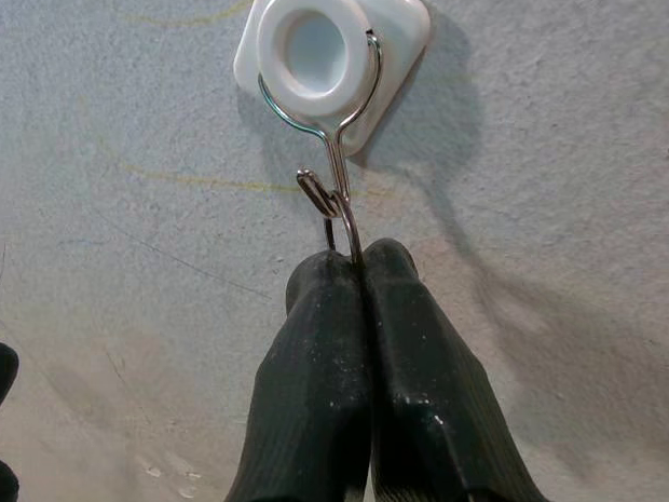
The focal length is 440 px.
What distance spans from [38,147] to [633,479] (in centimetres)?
24.8

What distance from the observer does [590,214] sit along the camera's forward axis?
0.352 feet

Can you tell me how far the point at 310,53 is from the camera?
0.359 feet

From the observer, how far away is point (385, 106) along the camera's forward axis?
0.366 feet

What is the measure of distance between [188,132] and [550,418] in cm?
15.1

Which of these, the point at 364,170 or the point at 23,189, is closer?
the point at 364,170

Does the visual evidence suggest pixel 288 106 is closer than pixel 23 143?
Yes

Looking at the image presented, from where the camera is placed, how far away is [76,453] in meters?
0.334

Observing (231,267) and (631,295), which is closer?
(631,295)

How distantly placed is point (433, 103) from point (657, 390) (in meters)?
0.100

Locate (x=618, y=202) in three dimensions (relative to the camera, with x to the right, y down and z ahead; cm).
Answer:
(6.7, -1.1, 10.4)

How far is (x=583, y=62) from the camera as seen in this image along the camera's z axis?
0.093 meters

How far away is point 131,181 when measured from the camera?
0.551 ft

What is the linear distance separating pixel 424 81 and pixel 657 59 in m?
0.047

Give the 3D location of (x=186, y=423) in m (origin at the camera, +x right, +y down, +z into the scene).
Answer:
(-0.082, 0.095, 0.243)

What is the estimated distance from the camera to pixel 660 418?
0.126 m

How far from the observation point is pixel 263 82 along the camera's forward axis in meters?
0.117
